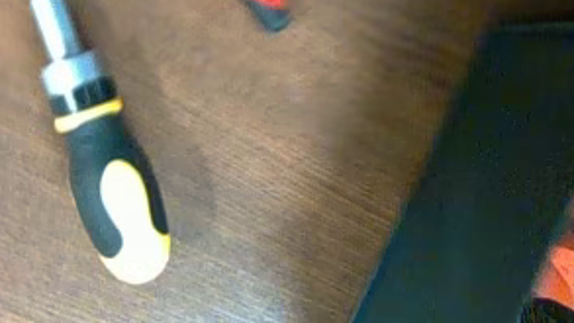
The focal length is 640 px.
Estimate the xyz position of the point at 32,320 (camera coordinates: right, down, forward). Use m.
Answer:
(-0.101, 0.063, 0.246)

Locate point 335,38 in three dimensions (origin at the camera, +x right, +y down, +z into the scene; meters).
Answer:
(0.020, -0.052, 0.267)

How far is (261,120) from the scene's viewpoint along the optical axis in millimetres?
263

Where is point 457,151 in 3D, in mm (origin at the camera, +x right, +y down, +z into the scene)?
(71, -5, 278)

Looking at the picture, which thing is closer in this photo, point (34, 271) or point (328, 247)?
point (34, 271)

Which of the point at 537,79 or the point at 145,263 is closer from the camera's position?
the point at 145,263

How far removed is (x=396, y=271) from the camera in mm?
280

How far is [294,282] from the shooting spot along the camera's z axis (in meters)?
0.283

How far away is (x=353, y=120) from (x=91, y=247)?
0.121 meters

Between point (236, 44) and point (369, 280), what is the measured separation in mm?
122

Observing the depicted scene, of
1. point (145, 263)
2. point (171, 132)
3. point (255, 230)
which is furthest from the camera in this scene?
point (255, 230)

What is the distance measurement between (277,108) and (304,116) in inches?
0.50

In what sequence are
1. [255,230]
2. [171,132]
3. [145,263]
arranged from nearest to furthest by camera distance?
[145,263] → [171,132] → [255,230]

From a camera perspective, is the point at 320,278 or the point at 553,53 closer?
the point at 553,53

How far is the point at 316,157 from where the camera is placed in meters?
0.275

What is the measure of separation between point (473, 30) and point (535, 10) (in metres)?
0.034

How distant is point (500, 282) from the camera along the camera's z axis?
23.0 centimetres

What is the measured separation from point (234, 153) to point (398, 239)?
0.084m

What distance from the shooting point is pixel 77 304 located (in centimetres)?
25.1

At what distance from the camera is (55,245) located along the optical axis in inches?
9.59

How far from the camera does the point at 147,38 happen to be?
0.240 meters

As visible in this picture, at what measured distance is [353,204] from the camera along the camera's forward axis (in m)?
0.285

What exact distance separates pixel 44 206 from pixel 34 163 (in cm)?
1.7
